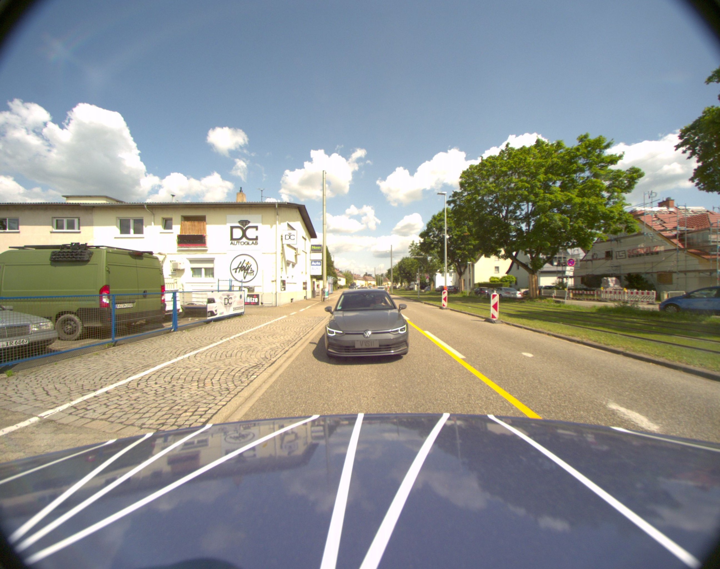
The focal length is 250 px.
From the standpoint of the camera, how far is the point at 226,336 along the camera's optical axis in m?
8.05

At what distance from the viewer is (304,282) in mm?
25109

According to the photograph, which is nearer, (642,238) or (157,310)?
(157,310)

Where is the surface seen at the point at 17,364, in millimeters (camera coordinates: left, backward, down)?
(5854, -4298, 1309)

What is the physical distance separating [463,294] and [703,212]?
25957 mm

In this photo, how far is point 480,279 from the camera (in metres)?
59.7

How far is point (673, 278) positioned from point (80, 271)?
40.5m

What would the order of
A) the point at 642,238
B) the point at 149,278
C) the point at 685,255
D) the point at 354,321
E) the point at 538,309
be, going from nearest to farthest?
the point at 354,321 < the point at 149,278 < the point at 538,309 < the point at 685,255 < the point at 642,238

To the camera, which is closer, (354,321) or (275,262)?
(354,321)

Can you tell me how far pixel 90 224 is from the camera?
17.9 m

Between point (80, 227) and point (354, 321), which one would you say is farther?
point (80, 227)

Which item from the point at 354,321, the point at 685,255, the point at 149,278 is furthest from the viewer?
the point at 685,255

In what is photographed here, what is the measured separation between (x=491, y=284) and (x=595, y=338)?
136ft

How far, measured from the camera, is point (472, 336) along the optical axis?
796 centimetres

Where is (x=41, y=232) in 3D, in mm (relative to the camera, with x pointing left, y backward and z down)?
(22732, -17953, -3894)

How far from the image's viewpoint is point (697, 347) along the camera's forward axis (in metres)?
6.81

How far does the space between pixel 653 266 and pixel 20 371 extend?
41175 mm

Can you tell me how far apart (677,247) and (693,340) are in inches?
1003

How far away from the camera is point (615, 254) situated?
92.1 feet

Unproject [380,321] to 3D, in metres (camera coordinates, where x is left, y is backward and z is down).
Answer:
(-0.41, -5.32, 0.72)

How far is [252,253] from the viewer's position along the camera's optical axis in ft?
58.5

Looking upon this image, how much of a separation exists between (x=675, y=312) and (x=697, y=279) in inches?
671

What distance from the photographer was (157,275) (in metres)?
8.44
